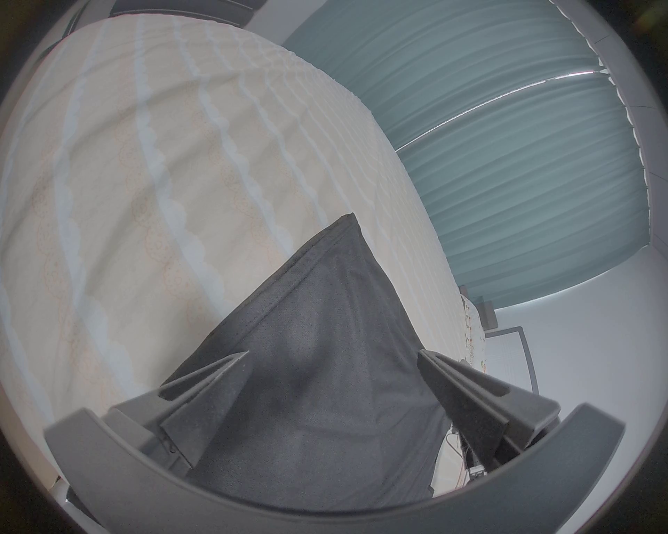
Determine the distance from the surface at (354, 396) to the surface at (288, 431).
1: 39 mm 2: 82 mm 3: 173 mm
2: 82 mm
Please report the distance between the lens and the surface at (444, 176).
1: 2351 mm 2: 4854 mm 3: 1138 mm 4: 551 mm
3: 1138 mm
How far off is the surface at (289, 278) from the surface at (414, 423)?
1: 333 mm 2: 686 mm
1: 333 mm
Please report the distance between the lens and the surface at (414, 423).
1: 239 mm 2: 1038 mm 3: 636 mm 4: 390 mm
1: 239 mm
How far does the surface at (368, 238) lie from the point of view of this shot?
1: 300 mm 2: 1105 mm 3: 576 mm 4: 2122 mm
1: 300 mm
Taking 400 mm as the threshold, is the surface at (289, 278) beyond it from the camera?
1: No 2: Yes
1: No
Can you tell how far the surface at (437, 157) is from the camera?
1: 318 mm 2: 1094 mm 3: 590 mm
2: 1094 mm
